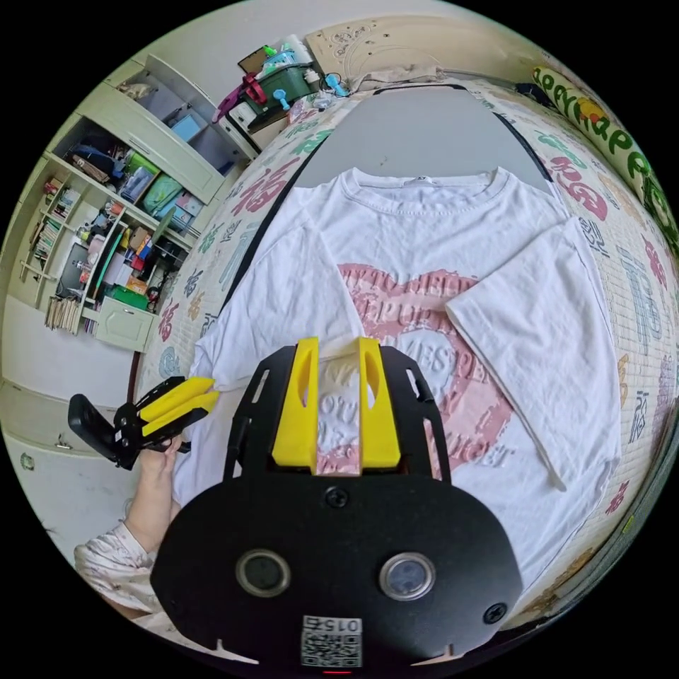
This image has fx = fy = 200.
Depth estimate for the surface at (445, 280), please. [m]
I'd estimate 0.224 metres.

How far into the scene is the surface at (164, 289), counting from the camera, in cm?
218.7 centimetres, roughly.

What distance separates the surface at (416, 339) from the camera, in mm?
225 millimetres or so.

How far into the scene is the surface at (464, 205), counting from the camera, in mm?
Maybe 227 millimetres.

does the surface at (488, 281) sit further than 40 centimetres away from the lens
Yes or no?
no

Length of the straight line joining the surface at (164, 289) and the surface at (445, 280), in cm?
They're about 344.2 centimetres apart.

